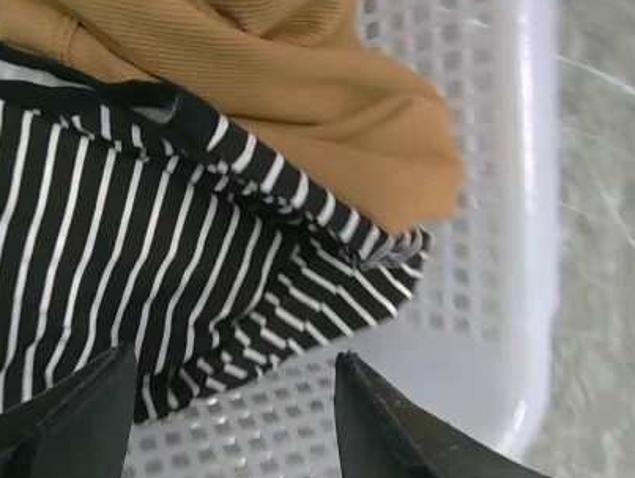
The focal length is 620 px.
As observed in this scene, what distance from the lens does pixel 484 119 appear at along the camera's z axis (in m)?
0.226

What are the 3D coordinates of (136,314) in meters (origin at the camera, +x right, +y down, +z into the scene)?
(-0.068, 0.028, 0.224)

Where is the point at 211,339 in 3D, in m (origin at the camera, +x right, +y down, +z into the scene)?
(-0.040, 0.038, 0.229)

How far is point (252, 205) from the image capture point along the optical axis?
221 mm

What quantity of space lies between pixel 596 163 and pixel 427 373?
0.192m

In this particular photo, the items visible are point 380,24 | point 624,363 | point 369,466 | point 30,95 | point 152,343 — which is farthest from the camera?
point 624,363

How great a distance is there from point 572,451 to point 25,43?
374 mm

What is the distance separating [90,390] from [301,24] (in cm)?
12.2

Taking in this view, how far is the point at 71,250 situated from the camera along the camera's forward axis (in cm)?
21.1

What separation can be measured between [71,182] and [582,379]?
12.68 inches

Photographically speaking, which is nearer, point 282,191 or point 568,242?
point 282,191

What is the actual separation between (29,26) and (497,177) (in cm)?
16.1

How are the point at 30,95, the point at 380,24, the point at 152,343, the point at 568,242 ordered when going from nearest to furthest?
1. the point at 30,95
2. the point at 152,343
3. the point at 380,24
4. the point at 568,242

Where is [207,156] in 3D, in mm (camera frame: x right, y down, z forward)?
(-28, -20, 155)

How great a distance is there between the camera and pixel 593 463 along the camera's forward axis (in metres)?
0.397

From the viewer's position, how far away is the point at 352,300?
23.8cm

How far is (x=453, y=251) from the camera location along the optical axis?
24.6 centimetres

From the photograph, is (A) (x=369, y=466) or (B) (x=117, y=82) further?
(B) (x=117, y=82)

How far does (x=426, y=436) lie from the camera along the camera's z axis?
93 millimetres

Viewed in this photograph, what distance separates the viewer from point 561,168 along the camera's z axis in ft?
1.200

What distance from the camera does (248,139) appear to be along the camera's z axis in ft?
0.520

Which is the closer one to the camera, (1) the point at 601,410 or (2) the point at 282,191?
(2) the point at 282,191
